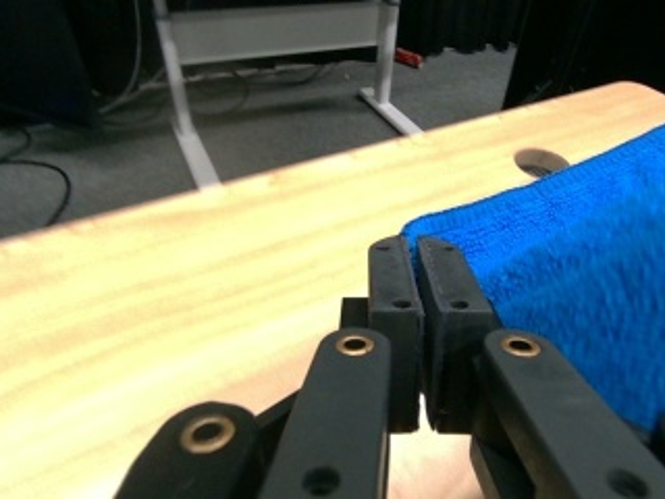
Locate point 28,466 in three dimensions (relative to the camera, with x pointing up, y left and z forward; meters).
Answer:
(-0.091, 0.127, 0.198)

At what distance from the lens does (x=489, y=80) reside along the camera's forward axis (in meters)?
2.034

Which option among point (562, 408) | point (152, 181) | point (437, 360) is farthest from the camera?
point (152, 181)

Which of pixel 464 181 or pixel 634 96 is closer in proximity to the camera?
pixel 464 181

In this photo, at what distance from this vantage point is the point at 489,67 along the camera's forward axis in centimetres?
214.2

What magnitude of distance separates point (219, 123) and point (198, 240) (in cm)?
144.3

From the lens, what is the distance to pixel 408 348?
0.258 feet

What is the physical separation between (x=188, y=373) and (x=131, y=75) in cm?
168.1

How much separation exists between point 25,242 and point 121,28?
1536 mm

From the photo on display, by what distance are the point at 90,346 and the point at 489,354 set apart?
0.230 metres

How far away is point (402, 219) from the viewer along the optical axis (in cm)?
31.9

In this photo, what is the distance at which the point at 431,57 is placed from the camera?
7.223ft

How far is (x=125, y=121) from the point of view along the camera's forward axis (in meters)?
1.617

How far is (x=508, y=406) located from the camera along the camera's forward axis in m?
0.059

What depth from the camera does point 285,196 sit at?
13.11 inches

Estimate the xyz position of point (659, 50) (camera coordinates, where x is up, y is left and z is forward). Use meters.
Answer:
(0.463, -0.763, 0.989)

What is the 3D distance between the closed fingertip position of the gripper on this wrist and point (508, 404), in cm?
5.5

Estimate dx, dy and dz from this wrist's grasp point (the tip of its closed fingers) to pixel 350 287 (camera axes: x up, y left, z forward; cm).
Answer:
(-1.6, 0.7, 15.9)

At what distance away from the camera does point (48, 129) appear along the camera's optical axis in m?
1.558

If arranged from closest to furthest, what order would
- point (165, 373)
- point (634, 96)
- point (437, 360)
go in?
point (437, 360) → point (165, 373) → point (634, 96)

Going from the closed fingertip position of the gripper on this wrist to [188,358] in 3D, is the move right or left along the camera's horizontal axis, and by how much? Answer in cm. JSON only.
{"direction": "left", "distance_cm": 9.1}

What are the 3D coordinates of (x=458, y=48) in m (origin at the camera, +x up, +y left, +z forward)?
(1.017, -0.639, 2.239)

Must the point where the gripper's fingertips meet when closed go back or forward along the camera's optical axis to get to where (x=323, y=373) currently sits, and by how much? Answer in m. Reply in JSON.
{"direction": "back", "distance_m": 0.047}

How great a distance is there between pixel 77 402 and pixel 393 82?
6.446 feet

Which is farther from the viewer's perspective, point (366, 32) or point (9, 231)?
point (366, 32)

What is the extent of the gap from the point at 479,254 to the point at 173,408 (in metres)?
0.159

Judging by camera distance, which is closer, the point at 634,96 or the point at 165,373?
the point at 165,373
